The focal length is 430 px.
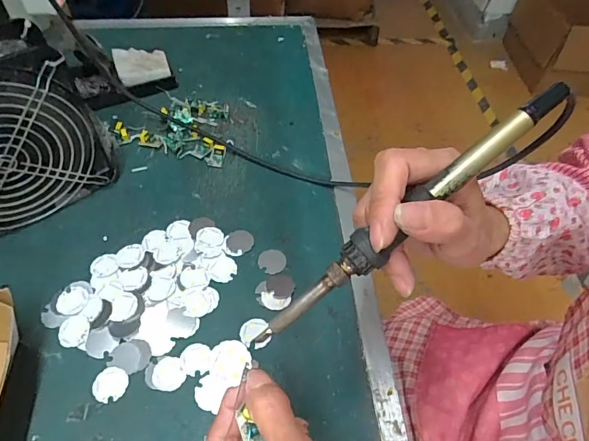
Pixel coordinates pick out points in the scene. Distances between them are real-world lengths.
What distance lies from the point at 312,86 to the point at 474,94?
4.933ft

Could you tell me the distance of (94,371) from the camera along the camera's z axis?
319mm

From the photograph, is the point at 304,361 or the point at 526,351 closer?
the point at 304,361

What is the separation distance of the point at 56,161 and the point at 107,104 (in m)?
0.141

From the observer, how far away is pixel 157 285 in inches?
14.05

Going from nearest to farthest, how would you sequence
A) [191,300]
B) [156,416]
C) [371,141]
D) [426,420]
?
[156,416], [191,300], [426,420], [371,141]

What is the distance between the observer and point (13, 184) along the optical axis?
14.08 inches

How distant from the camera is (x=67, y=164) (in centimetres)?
37.8

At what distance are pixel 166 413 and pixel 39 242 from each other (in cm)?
19.6

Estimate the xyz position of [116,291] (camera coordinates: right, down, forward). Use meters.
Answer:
(-0.147, 0.058, 0.353)

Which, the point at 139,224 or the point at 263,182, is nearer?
the point at 139,224

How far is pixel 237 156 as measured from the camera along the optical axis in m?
0.454

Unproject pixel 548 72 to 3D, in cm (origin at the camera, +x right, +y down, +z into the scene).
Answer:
(103.4, -60.4, 173.6)

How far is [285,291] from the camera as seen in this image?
0.363 metres

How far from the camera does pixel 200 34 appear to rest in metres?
0.601

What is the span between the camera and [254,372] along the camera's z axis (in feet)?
0.778

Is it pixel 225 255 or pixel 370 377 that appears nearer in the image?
pixel 370 377

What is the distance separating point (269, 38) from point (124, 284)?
412 mm

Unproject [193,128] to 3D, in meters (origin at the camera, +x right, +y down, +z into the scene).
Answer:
(-0.109, -0.099, 0.462)

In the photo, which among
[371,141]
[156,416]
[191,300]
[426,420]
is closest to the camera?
[156,416]

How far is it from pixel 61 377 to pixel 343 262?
23.8 cm

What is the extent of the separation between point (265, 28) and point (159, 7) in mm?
302

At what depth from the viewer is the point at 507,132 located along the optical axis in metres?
0.220
